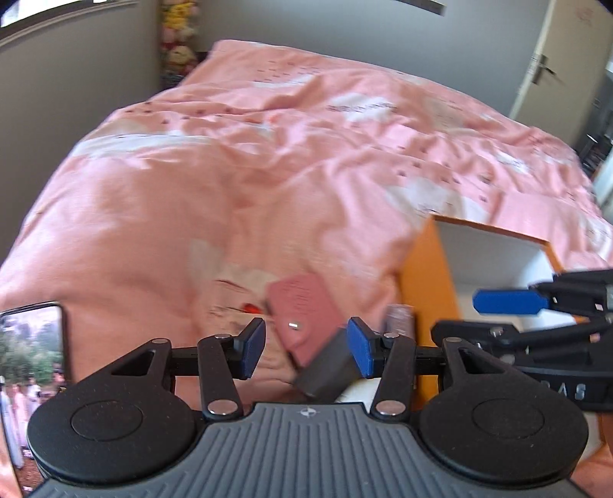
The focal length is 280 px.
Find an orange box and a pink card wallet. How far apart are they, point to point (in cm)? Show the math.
Orange box: at (433, 287), depth ≈ 25.6 cm
Pink card wallet: at (302, 310), depth ≈ 28.7 cm
Offset in the image plane ≈ 13.1 cm
Depth offset = 28.7 - 25.6 = 3.1 cm
Distance = √(offset in the image plane² + depth offset²) = √(13.1² + 3.1²) = 13.5 cm
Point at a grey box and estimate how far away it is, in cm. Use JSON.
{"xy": [326, 371], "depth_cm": 21.3}
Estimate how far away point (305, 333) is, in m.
0.274
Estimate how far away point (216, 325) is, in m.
0.251
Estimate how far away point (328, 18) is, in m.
1.108
